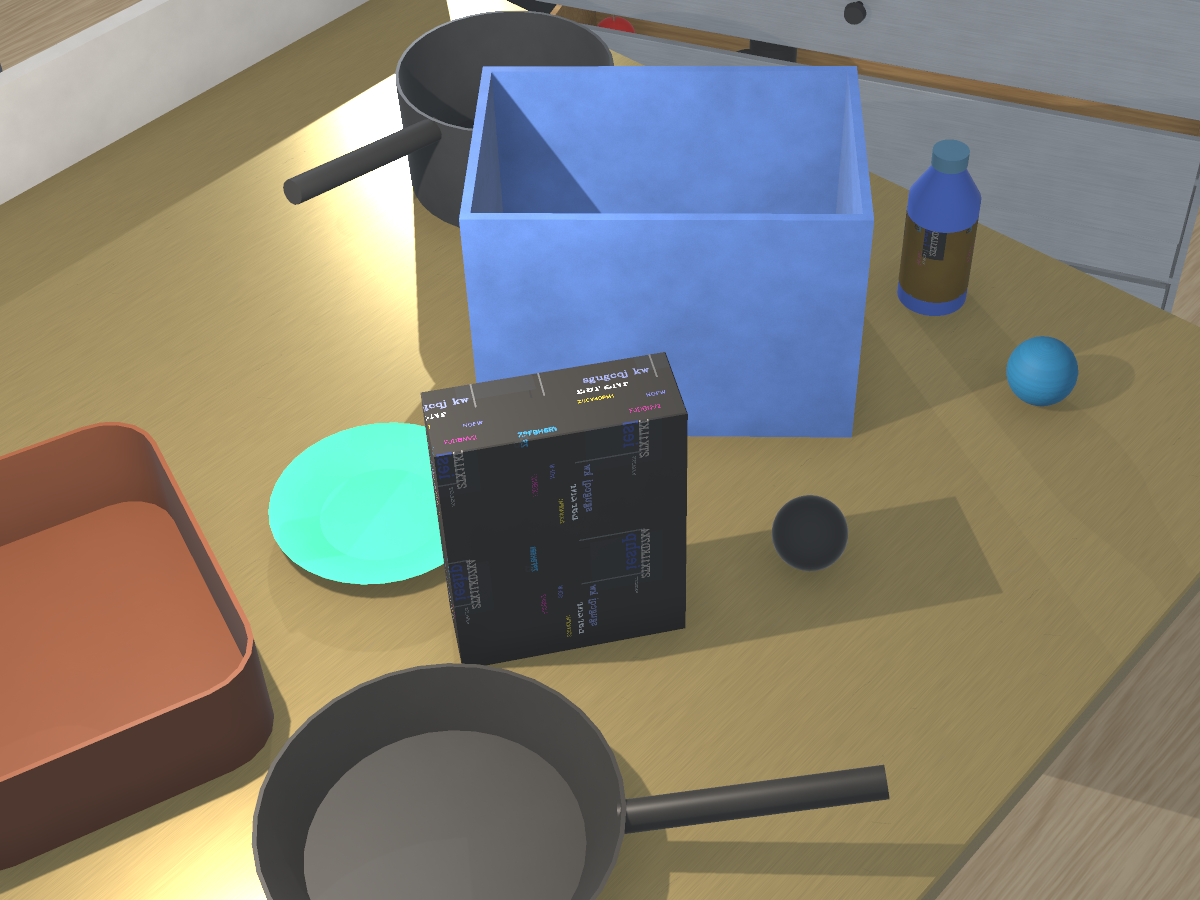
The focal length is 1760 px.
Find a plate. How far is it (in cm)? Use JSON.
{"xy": [360, 506], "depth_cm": 137.7}
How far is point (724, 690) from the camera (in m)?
1.246
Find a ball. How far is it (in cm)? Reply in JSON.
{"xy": [810, 533], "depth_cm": 128.3}
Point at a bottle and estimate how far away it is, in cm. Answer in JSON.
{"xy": [939, 233], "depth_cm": 145.9}
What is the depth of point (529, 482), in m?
1.144
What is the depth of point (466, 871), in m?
1.144
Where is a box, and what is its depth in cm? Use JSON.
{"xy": [561, 507], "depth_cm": 116.8}
